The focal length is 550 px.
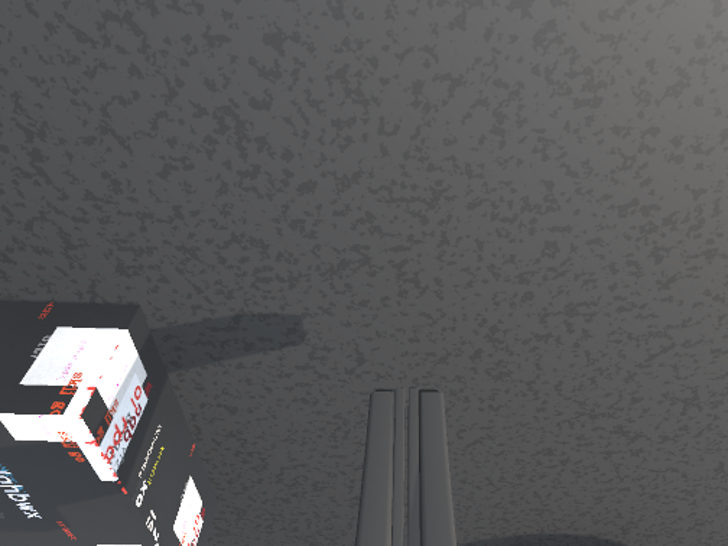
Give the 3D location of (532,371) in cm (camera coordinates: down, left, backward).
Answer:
(3.2, -5.4, -17.2)

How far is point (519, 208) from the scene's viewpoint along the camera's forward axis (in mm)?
133

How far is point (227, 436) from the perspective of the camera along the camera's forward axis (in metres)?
0.206

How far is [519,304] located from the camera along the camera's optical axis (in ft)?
0.503

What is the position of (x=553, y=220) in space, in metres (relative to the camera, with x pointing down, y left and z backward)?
(-0.013, -0.048, -0.134)

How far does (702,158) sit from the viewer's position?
0.121m

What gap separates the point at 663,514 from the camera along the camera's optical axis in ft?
0.747

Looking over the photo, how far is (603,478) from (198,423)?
15.8cm

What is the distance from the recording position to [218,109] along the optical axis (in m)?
0.123

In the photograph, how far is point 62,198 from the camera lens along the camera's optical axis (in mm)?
141

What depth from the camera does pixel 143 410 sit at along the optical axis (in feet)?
0.544

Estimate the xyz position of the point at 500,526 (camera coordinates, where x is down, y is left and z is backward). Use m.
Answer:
(0.115, -0.062, -0.242)

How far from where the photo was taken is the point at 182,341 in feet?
0.567
